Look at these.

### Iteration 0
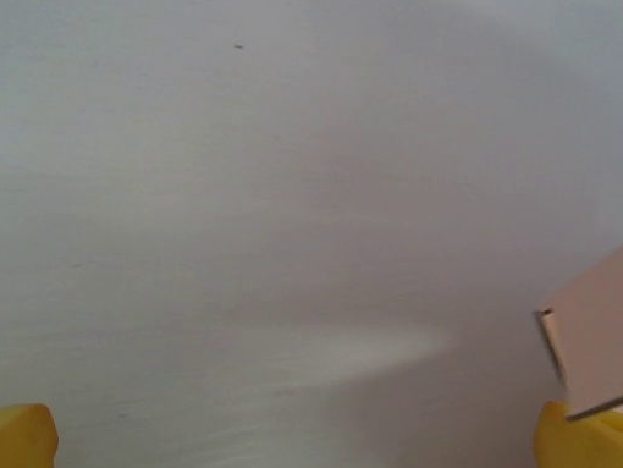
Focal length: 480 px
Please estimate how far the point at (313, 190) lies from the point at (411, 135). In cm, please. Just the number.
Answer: 6.3
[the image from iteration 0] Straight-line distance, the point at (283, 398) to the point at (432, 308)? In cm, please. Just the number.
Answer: 7.4
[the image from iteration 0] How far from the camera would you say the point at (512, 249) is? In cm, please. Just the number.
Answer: 22.6

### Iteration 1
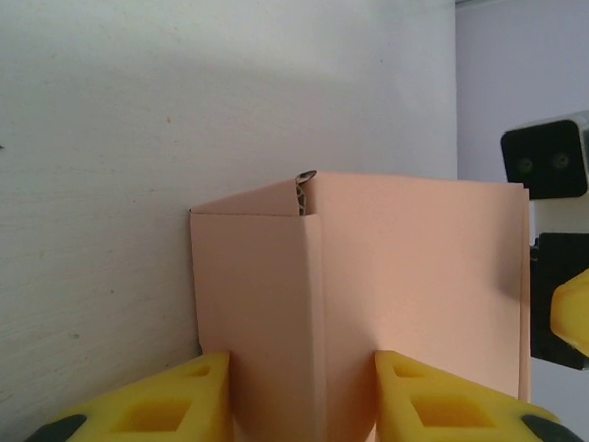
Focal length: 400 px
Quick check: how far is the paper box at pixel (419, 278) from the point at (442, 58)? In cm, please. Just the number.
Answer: 53.6
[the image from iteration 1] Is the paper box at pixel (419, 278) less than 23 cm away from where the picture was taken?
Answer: Yes.
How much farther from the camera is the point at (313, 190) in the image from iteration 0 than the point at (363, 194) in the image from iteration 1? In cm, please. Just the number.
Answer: 8.4

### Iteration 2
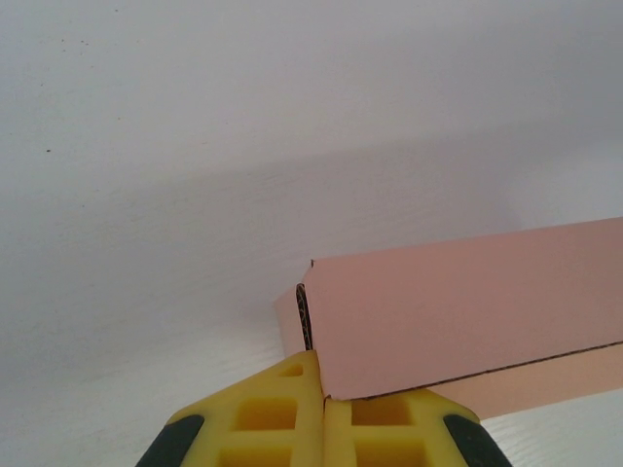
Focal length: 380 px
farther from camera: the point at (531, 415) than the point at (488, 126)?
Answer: No.
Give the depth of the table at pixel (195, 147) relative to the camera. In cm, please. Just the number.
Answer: 20.4

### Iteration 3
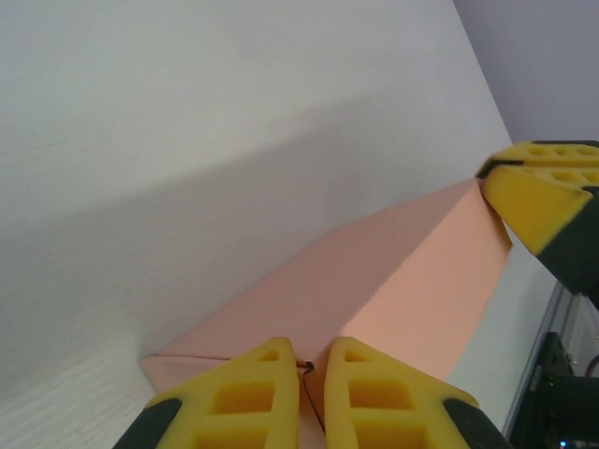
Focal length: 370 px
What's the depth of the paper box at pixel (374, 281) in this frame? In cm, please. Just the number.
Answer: 11.5
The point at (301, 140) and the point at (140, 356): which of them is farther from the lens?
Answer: point at (301, 140)
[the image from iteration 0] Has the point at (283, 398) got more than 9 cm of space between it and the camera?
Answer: Yes.
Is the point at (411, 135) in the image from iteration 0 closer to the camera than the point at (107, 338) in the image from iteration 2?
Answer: No.
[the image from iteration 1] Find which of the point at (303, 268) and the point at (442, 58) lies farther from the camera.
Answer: point at (442, 58)
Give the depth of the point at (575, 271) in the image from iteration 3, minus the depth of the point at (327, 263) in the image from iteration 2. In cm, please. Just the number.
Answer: 7.2
